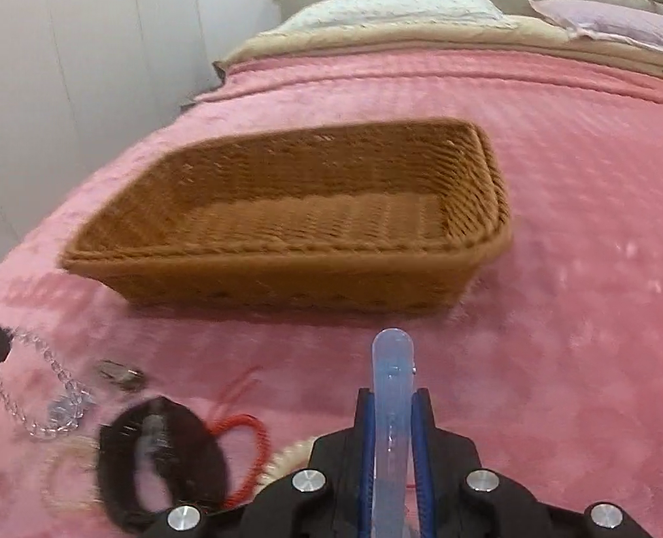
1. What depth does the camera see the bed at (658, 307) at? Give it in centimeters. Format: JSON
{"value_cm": 18.6}
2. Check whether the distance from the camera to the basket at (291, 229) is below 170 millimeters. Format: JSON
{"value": false}
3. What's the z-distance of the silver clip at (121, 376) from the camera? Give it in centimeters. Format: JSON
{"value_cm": 20.6}
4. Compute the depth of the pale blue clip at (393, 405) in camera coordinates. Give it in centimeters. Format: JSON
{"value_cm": 10.7}
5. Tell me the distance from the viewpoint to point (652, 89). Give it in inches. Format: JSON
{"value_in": 29.0}
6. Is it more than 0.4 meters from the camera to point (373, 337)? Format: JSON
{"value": false}
